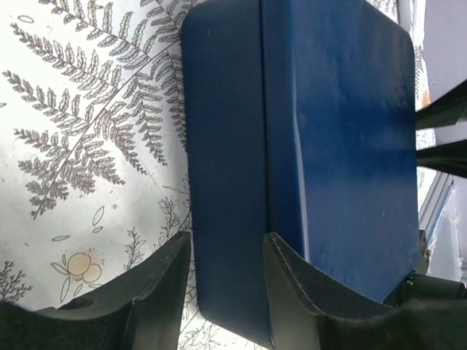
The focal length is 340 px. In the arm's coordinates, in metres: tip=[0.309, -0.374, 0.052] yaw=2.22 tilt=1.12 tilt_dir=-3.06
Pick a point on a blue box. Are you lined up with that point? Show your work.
Blue box: pixel (299, 63)
Where the gripper would land, going straight down: (168, 229)
Offset right in the picture ≈ 0.018 m
Offset up in the picture ≈ 0.074 m
Picture right, in the arm's axes = (cos(yaw), sin(yaw)) = (cos(2.22), sin(2.22)) = (-0.605, 0.797)
Picture up, in the arm's axes = (-sin(yaw), cos(yaw)) = (-0.797, -0.605)
Move = offset right × picture right + offset up × picture up = 0.018 × (-0.605, 0.797) + 0.074 × (-0.797, -0.605) = (-0.070, -0.030) m
New position = tip + move = (0.309, -0.374) + (-0.070, -0.030) = (0.239, -0.404) m
Distance to move = √((-0.070)² + (-0.030)²) = 0.076 m
Lined up (within 0.02 m)? 0.076 ≥ 0.02, so no
